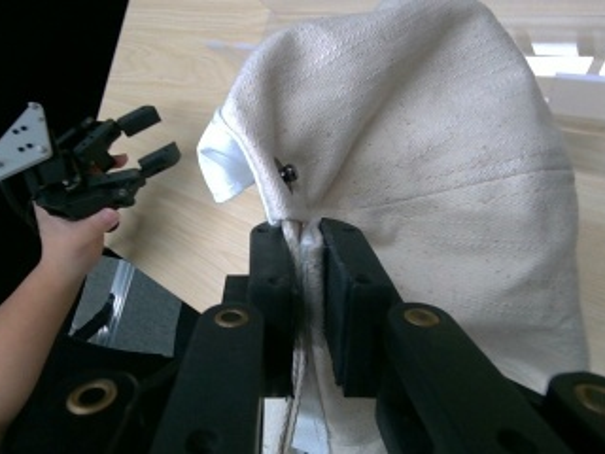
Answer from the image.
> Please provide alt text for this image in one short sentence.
A black gripper pinches the edge of an off-white fabric item above a light wooden surface.
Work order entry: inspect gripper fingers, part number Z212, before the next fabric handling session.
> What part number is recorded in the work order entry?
Z212
> between the point at (x=517, y=341) and the point at (x=571, y=53) which is further from camera
Tell me briefly.
The point at (x=571, y=53).
> Which is at less depth: the point at (x=320, y=150) or the point at (x=346, y=333)? Tell me briefly.
the point at (x=346, y=333)
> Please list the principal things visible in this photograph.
Off-white fabric item, black grippers, a person's hand and forearm, wooden surface
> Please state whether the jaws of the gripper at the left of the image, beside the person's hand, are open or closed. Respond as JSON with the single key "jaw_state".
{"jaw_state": "open"}
> What's the range from the camera to the point located at (x=424, y=142)? Tell me briefly.
Roughly 16 centimeters from the viewpoint.
> So how far away from us is the point at (x=121, y=190) in this picture? Tell me briefly.
Somewhere near 36 centimeters.
